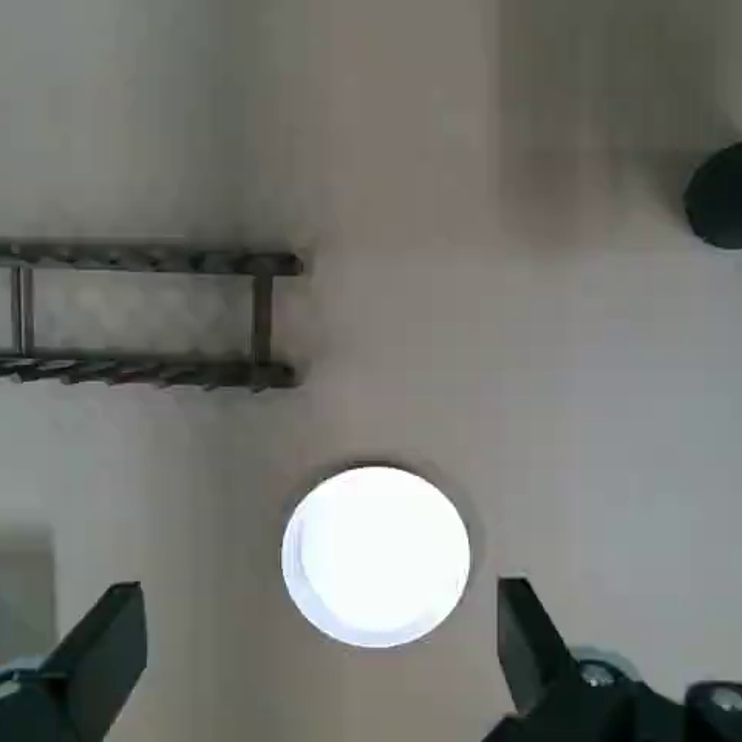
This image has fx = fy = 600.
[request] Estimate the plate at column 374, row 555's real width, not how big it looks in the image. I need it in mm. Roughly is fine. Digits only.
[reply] 185
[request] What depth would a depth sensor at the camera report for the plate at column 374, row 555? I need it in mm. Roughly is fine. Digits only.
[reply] 604
